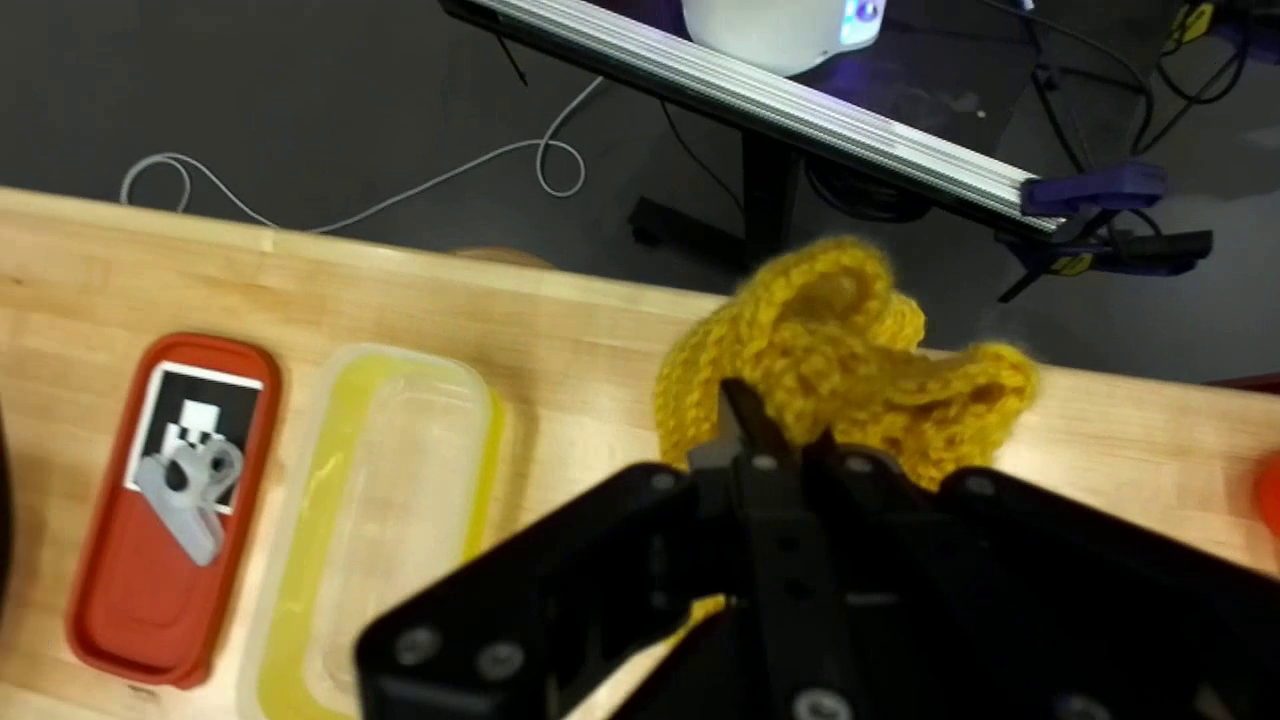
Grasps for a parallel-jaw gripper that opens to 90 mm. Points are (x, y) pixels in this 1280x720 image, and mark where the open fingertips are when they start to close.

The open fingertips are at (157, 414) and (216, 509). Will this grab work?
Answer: No

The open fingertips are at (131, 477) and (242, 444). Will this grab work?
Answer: Yes

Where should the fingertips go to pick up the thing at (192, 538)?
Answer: [[145, 515], [250, 470]]

